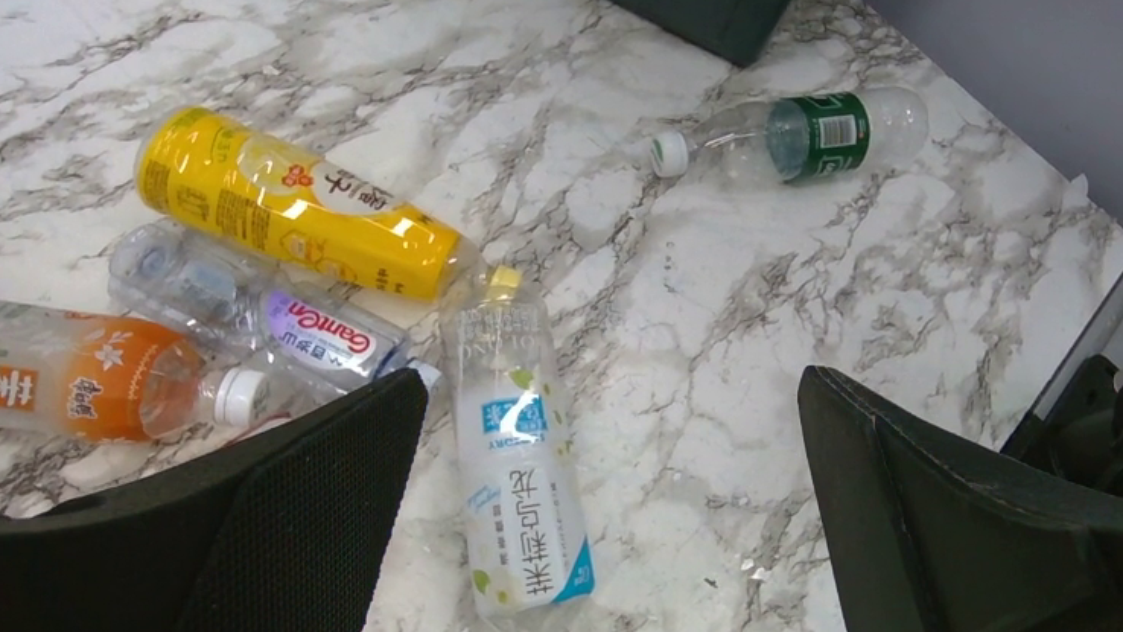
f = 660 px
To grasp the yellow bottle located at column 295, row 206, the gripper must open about 6.4 centimeters.
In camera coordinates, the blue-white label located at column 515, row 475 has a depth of 33.4 centimeters.
